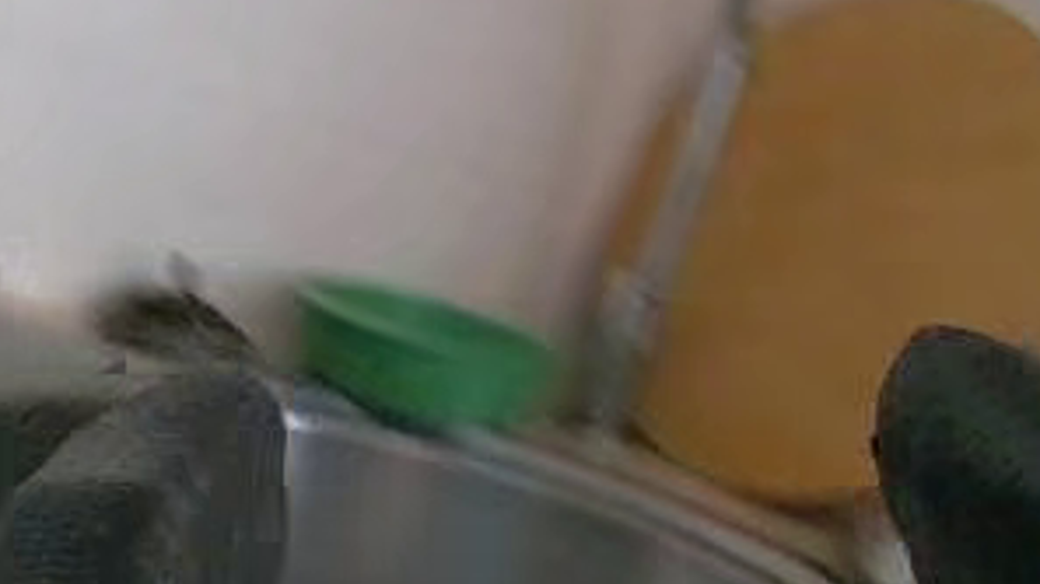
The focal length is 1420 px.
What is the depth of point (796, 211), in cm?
78.2
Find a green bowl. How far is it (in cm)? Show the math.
Location: (498, 372)
Edges: (303, 323), (539, 401)
Size in the image = sqrt((539 - 303)^2 + (401 - 323)^2) = 249 px
Actual size ≈ 13.0 cm
Distance from the camera = focal length * actual size / size in the image = 1420 * 13.0 / 249 = 74.1 cm
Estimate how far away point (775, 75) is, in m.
0.816
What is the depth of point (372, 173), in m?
0.774
